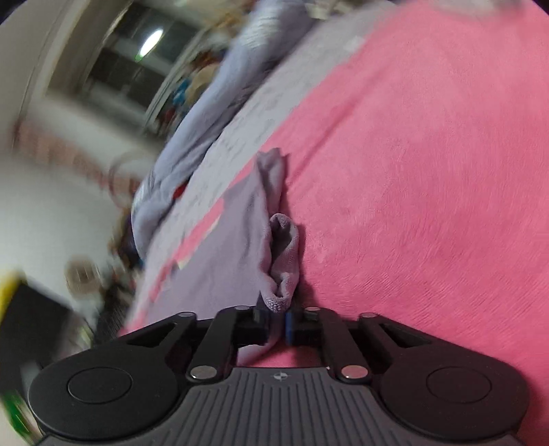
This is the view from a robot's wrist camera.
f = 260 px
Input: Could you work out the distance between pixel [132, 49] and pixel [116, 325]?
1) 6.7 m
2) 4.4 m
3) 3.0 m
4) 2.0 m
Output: 3
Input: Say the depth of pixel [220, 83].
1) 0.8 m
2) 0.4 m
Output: 1
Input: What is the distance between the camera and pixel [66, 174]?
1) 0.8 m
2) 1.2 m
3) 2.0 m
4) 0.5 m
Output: 3
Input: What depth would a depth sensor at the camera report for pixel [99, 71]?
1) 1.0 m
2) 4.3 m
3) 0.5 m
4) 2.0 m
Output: 4
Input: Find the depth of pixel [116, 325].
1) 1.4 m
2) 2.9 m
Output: 1
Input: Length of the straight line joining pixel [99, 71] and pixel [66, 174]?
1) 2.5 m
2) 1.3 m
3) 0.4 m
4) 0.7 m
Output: 2
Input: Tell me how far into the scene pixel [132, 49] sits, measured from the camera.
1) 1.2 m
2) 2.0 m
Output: 2
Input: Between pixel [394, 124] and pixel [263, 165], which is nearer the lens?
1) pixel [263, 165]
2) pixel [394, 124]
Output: 2
